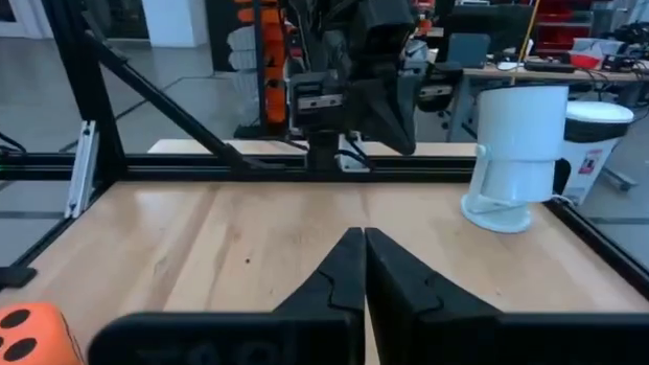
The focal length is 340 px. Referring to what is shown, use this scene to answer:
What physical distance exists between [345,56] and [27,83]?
487.6 cm

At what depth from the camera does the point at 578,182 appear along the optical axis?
2.02 meters

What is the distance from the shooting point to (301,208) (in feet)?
1.71

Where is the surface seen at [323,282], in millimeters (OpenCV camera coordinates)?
(0, 20, 68)

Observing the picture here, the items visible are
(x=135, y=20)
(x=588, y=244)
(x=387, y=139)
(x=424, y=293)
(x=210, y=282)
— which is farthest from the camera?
(x=135, y=20)

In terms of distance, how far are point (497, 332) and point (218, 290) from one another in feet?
1.25

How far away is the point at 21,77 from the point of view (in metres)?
3.84

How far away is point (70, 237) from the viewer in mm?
446

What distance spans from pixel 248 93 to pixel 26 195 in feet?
7.27

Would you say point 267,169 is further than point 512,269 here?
Yes

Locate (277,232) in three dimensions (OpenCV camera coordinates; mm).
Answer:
(-65, 69, 468)

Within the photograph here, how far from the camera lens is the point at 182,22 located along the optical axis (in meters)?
4.42

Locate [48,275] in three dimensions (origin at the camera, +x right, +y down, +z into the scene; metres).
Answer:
(-0.317, 0.107, 0.388)

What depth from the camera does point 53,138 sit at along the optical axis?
2.55 meters

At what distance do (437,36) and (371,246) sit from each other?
2291 millimetres

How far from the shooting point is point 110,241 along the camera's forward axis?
0.44m

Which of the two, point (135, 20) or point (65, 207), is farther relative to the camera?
point (135, 20)

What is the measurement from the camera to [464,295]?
0.06 metres

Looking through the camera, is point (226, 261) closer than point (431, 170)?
Yes

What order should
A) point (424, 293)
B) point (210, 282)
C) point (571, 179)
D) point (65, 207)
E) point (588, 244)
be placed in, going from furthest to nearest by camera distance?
point (571, 179) → point (65, 207) → point (588, 244) → point (210, 282) → point (424, 293)

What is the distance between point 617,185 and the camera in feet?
7.73

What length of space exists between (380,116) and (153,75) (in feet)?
13.96

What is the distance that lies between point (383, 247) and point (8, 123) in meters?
3.74
